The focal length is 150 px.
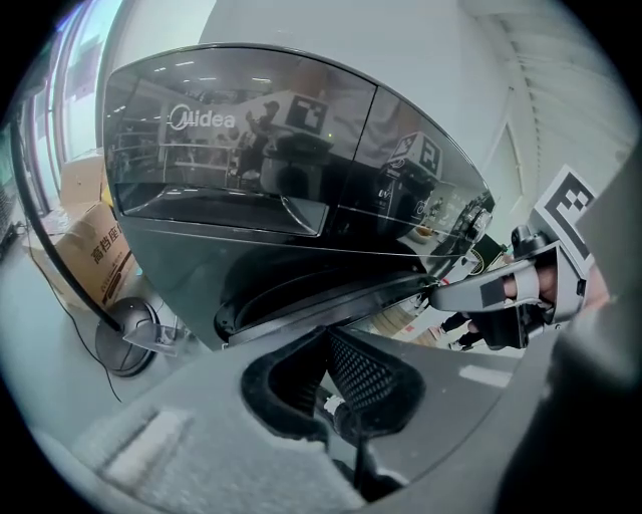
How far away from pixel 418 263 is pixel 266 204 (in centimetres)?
23.0

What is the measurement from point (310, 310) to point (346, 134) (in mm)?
136

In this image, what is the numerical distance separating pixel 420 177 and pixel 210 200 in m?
0.171

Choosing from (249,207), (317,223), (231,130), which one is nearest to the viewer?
(231,130)

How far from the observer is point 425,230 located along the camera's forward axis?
16.2cm

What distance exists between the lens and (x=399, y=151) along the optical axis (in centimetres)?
9.4

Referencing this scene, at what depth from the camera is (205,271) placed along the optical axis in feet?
0.435

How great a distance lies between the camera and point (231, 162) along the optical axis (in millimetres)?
79

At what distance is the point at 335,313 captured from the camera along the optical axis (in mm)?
121

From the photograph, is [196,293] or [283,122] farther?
[196,293]

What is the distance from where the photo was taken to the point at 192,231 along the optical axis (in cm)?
10.1

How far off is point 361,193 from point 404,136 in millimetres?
55

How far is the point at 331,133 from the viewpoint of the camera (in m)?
0.080

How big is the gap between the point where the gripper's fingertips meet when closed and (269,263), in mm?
82

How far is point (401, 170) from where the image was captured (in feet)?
0.344

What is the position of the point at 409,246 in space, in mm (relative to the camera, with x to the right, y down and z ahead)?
(110, -10, 176)

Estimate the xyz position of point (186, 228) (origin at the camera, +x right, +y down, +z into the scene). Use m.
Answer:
(-0.111, -0.021, 0.098)

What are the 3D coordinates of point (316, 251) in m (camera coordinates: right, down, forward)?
(-0.006, -0.003, 0.145)

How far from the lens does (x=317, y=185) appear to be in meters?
0.102

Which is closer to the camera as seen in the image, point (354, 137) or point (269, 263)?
point (354, 137)

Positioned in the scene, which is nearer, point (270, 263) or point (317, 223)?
point (317, 223)

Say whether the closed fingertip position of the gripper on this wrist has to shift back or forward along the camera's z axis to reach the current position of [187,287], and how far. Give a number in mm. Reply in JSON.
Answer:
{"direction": "forward", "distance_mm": 33}

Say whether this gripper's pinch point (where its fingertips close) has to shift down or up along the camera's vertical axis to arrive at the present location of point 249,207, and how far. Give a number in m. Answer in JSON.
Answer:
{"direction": "up", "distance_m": 0.088}

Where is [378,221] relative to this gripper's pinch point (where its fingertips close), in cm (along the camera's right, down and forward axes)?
(4.5, -8.4, 2.5)

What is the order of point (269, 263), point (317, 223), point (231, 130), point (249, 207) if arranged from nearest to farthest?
point (231, 130), point (249, 207), point (317, 223), point (269, 263)

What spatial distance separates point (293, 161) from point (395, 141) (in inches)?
2.96

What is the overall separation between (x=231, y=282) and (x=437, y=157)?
23.9 cm
